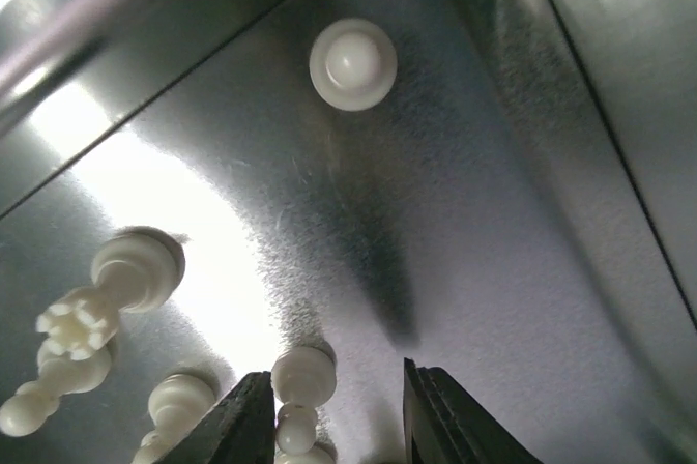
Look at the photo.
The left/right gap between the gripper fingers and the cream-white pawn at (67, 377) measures 62 mm left.
